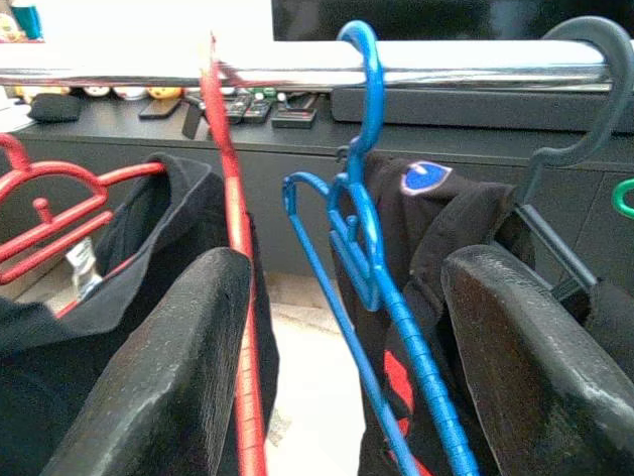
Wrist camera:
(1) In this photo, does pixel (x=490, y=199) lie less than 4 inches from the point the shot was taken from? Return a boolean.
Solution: False
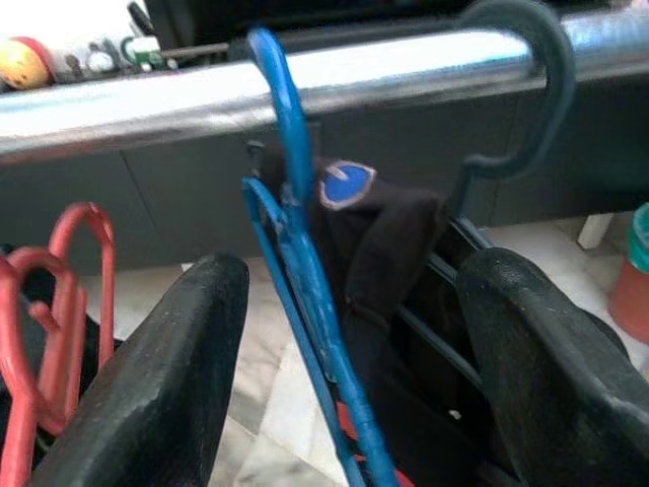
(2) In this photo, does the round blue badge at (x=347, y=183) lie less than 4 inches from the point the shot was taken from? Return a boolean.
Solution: False
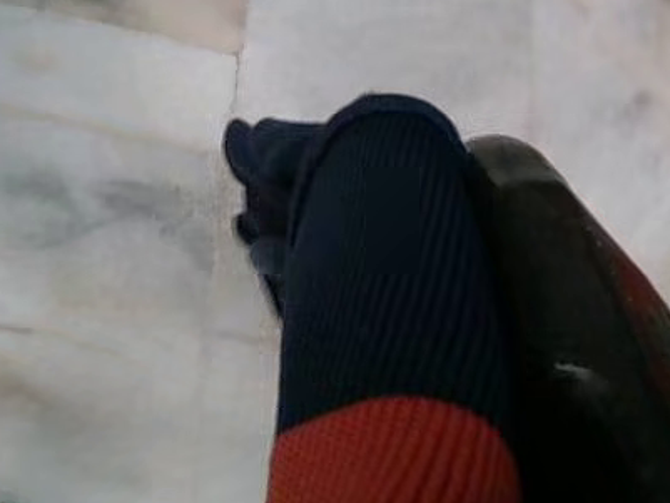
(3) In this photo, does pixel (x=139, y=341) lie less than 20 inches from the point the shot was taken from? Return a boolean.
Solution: False
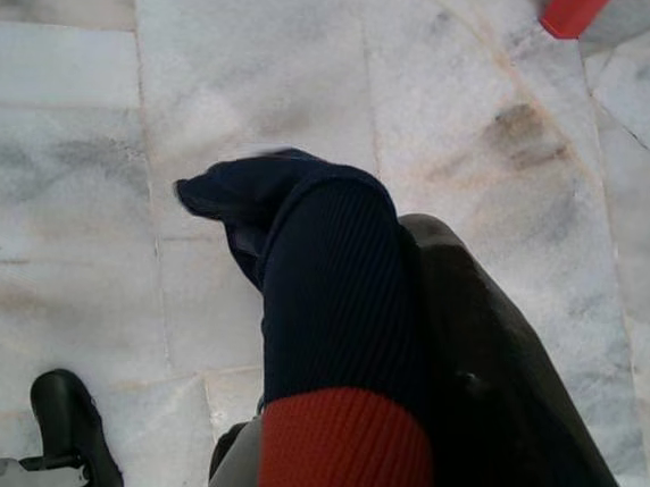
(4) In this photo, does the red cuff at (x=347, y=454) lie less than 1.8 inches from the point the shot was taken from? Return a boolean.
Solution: False
